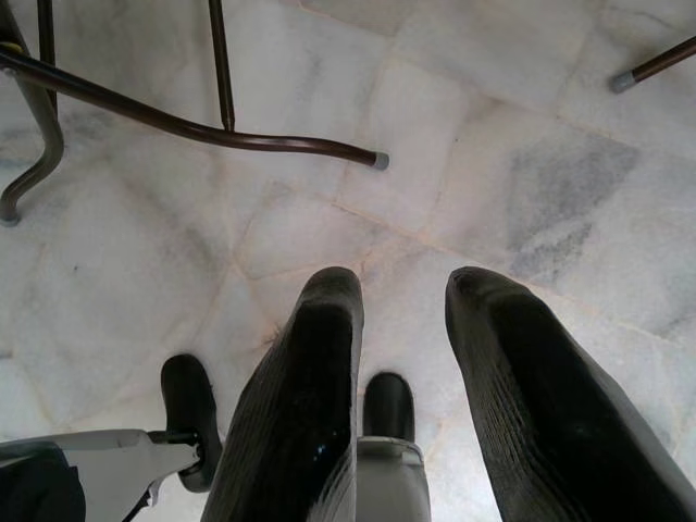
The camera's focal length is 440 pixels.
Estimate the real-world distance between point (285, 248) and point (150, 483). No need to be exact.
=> About 0.36 metres.
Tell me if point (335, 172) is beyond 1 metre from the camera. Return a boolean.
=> False
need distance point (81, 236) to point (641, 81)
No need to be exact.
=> About 0.94 metres.
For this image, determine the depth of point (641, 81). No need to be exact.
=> About 0.67 metres.
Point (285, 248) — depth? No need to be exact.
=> About 0.69 metres.
